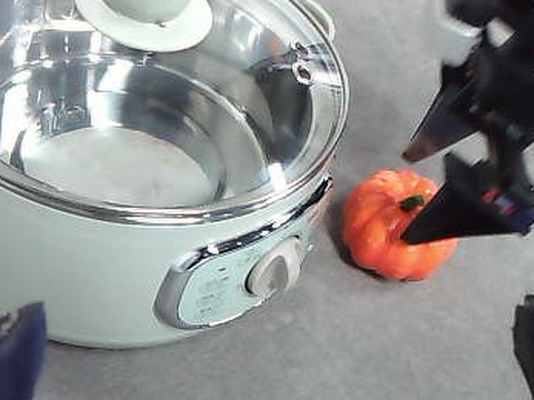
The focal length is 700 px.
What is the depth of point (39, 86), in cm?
46.8
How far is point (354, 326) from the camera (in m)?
0.472
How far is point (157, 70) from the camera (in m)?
0.497
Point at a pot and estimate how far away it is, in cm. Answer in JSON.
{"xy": [103, 226], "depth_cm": 32.0}
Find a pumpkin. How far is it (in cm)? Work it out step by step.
Location: (393, 226)
Edges: (375, 172), (413, 280)
Apparent size = sqrt((413 - 375)^2 + (280 - 172)^2) = 114 px
Physical size ≈ 8.1 cm
Distance from the camera = focal length * physical size / apparent size = 700 * 8.1 / 114 = 49.7 cm
